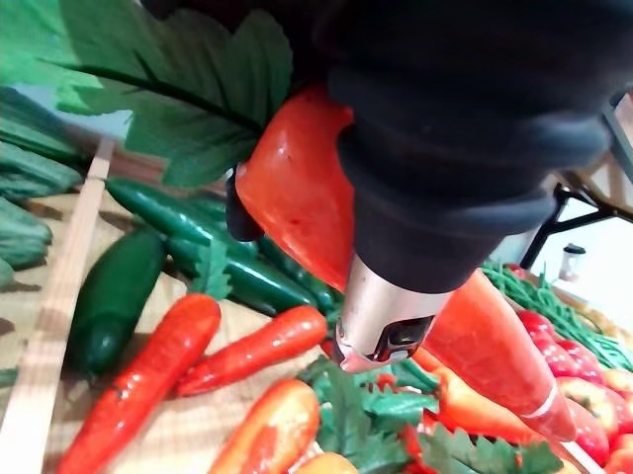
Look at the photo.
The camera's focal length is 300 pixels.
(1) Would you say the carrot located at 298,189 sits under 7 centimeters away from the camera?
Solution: no
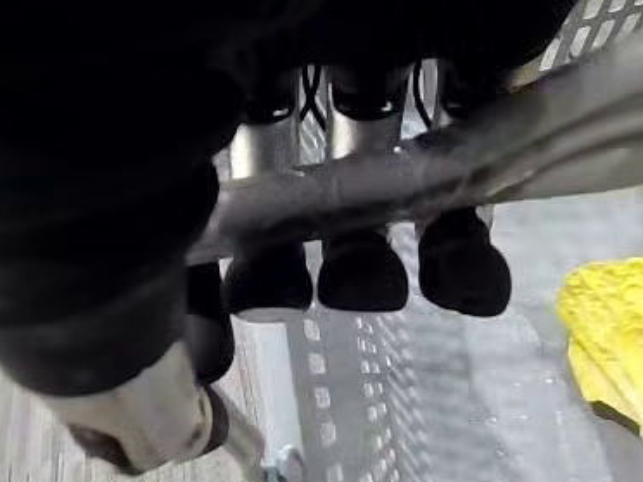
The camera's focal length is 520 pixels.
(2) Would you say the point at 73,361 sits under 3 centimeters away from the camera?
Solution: no
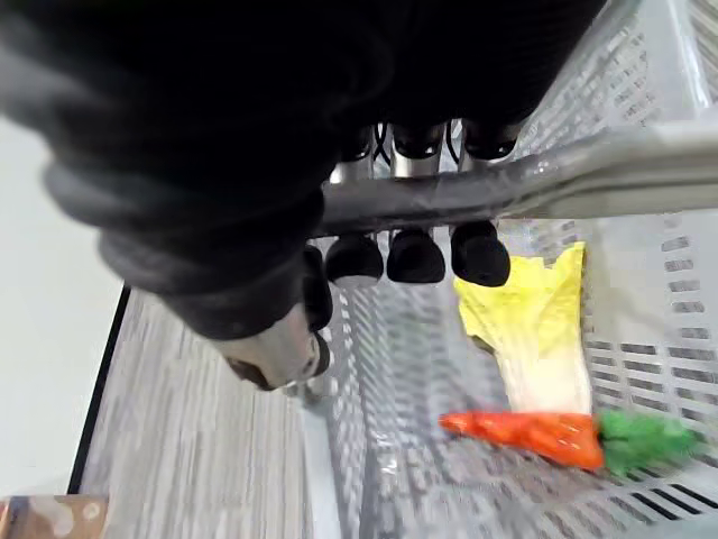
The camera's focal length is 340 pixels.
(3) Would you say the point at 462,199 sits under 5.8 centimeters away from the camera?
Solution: no
